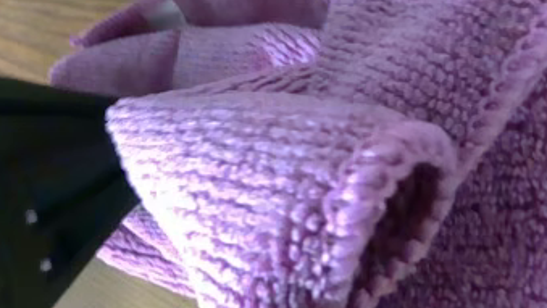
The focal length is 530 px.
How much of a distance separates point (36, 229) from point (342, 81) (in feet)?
0.329

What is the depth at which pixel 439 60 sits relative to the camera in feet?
0.299

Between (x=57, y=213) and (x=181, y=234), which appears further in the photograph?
(x=57, y=213)

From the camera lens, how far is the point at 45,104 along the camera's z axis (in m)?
0.151

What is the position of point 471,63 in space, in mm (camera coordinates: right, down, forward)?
(34, -16, 90)

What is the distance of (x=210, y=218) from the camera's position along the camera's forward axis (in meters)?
0.078

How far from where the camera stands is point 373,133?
0.237 feet

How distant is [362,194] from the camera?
0.225 feet

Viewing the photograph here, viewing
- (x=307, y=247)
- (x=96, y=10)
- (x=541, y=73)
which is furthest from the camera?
(x=96, y=10)

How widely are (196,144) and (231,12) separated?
0.285 feet

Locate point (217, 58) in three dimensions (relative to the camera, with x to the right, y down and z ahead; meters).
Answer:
(-0.017, -0.029, 0.156)

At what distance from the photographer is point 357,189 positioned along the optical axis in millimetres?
69

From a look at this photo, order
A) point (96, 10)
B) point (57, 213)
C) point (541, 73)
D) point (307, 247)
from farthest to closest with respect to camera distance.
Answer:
1. point (96, 10)
2. point (57, 213)
3. point (541, 73)
4. point (307, 247)

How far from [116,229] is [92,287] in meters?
0.111

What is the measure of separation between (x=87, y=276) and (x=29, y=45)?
0.413 ft

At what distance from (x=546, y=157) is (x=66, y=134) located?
4.76 inches

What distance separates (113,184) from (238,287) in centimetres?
10.6

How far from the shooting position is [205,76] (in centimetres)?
15.7

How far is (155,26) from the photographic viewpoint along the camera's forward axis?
0.590 ft

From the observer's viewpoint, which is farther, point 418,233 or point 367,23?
point 367,23

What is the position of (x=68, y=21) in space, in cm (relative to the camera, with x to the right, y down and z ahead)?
(-9.8, -6.3, 24.7)

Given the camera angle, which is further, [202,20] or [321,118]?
[202,20]

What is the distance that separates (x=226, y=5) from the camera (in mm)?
161
